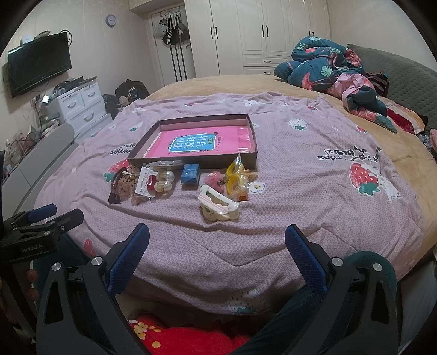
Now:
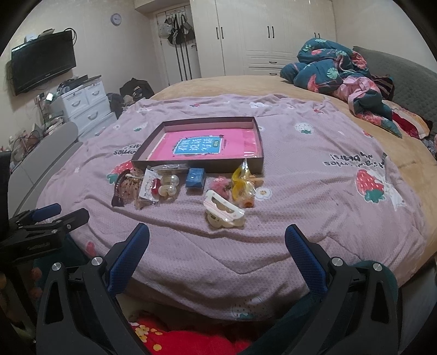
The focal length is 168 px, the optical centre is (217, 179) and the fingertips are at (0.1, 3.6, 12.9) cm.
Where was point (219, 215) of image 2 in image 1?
[214, 208]
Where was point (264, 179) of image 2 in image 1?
[258, 173]
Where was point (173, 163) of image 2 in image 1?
[169, 160]
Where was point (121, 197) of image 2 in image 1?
[118, 194]
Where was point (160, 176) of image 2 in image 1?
[156, 172]
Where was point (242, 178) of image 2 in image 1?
[236, 172]
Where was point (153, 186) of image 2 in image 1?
[149, 182]
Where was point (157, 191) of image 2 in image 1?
[153, 187]
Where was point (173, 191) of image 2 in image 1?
[169, 186]
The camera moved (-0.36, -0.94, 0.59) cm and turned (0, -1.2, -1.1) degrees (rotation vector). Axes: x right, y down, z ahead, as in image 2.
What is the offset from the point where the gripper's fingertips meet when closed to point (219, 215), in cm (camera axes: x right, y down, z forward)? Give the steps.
Match in image 1: (214, 208)
Lens distortion: small
Without the rotation = (214, 208) rotated by (0, 1.2, 1.1) degrees = (217, 208)
Shift in y = 208 - 215 = -7 px, too small to triangulate
Depth by eye ≈ 24.5 cm
Right of the camera = (x - centre x) · depth / focal length = (219 - 217) · 24.5 / 168 = 0.3 cm
Down from the camera = (y - centre y) · depth / focal length = (215 - 179) · 24.5 / 168 = 5.2 cm
From the fingertips = (right, down, depth) - fingertips = (0.3, 5.2, 24.5) - (0.1, 3.6, 12.9) = (0.2, 1.6, 11.6) cm
Between the fingers? no
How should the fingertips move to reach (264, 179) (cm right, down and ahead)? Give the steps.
Match in image 1: (258, 173)
Lens distortion: small
Without the rotation = (258, 173) rotated by (0, 1.2, 1.1) degrees = (262, 174)
Shift in y = 174 - 179 = -5 px, too small to triangulate
Depth by eye ≈ 32.8 cm
Right of the camera ≈ 9.5 cm
Down from the camera ≈ -0.1 cm
From the fingertips = (right, down, depth) - fingertips = (9.5, -0.1, 32.8) - (0.1, 3.6, 12.9) = (9.4, -3.7, 19.9) cm
Between the fingers? no
